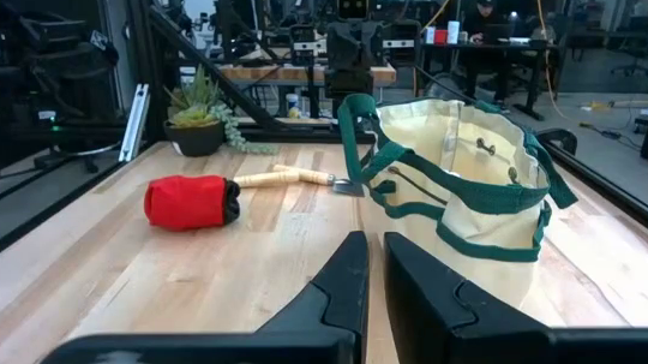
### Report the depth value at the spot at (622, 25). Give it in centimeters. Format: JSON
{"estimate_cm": 429.1}

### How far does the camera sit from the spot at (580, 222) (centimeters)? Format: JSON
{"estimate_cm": 46.4}

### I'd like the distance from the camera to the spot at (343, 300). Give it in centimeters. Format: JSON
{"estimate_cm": 6.7}

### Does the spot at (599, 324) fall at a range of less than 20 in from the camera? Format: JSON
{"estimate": true}

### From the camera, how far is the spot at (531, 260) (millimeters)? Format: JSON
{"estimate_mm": 244}

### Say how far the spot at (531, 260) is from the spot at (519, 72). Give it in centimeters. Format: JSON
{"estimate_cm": 499.4}

